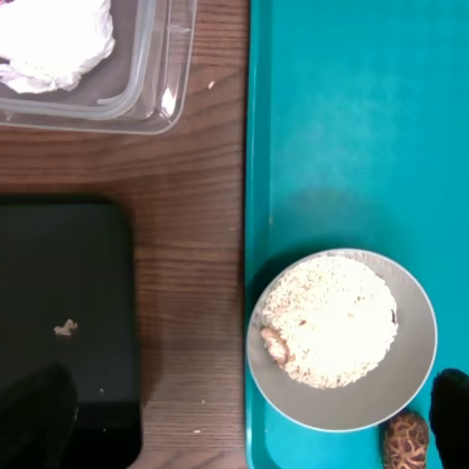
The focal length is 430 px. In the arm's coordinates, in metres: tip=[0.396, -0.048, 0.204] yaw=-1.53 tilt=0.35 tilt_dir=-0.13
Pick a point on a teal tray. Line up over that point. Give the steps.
Teal tray: pixel (460, 117)
Spot straight below the gripper: (237, 250)
Offset right in the image ≈ 0.155 m
Offset up in the image ≈ 0.095 m
Image right, in the arm's axes = (cos(yaw), sin(yaw)) = (cos(-1.53), sin(-1.53)) = (0.041, -0.999)
Image up, in the arm's axes = (-sin(yaw), cos(yaw)) = (0.999, 0.041)
Move = offset right × image right + offset up × image up = 0.155 × (0.041, -0.999) + 0.095 × (0.999, 0.041) = (0.101, -0.151) m
New position = tip + move = (0.396, -0.048) + (0.101, -0.151) = (0.497, -0.199) m
Distance to move = √(0.101² + (-0.151)²) = 0.182 m
Lined up already (within 0.02 m)? 0.182 ≥ 0.02, so no
